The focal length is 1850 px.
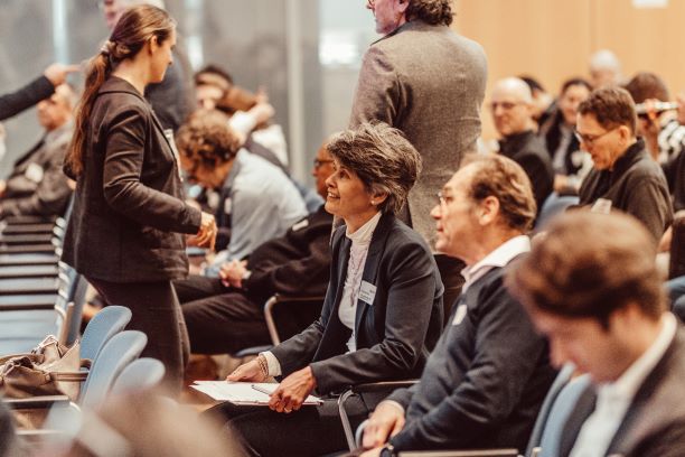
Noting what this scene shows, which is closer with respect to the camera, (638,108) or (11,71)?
(638,108)

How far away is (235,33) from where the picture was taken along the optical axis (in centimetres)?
1569

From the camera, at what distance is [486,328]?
380 cm

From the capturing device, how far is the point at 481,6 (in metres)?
15.9

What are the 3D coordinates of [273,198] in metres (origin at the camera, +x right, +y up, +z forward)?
(-0.32, 0.14, 8.55)

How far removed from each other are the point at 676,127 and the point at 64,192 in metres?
3.79

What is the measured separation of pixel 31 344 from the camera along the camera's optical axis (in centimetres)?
657

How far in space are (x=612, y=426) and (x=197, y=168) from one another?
615 cm

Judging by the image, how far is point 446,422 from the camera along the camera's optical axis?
12.4ft

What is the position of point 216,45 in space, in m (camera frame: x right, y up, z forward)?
(-1.07, 1.55, 15.71)

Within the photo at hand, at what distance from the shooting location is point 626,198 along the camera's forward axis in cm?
673

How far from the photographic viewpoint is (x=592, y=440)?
9.11 ft

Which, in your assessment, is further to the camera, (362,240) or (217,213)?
(217,213)

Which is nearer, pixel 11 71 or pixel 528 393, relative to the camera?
pixel 528 393

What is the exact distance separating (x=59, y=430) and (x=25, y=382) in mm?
509

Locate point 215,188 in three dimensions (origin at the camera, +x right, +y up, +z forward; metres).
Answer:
(-0.61, 0.19, 8.86)

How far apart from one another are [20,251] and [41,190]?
1.60 meters

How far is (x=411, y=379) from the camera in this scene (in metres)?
4.79

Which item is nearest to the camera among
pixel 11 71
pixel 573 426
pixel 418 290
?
pixel 573 426

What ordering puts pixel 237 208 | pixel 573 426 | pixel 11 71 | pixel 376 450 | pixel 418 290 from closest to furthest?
pixel 573 426
pixel 376 450
pixel 418 290
pixel 237 208
pixel 11 71

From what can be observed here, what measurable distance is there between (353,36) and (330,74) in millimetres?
413

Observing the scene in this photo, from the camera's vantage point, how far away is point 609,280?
8.32ft

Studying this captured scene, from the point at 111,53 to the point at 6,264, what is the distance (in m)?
3.05
